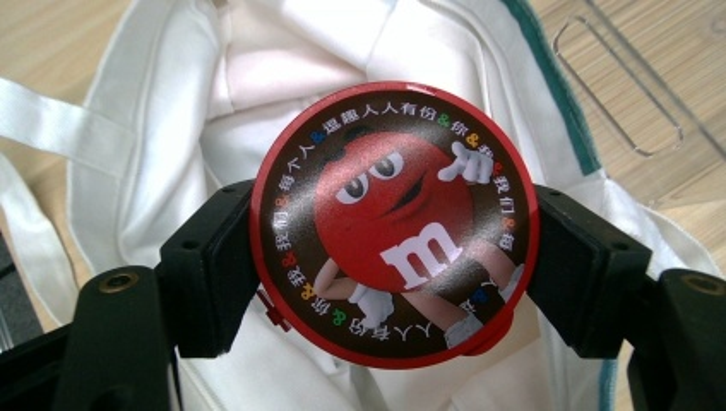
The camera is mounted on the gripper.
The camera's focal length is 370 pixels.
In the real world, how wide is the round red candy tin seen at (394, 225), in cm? 6.5 centimetres
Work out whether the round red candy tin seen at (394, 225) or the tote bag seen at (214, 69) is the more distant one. The tote bag
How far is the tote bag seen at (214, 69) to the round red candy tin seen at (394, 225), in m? 0.195 metres
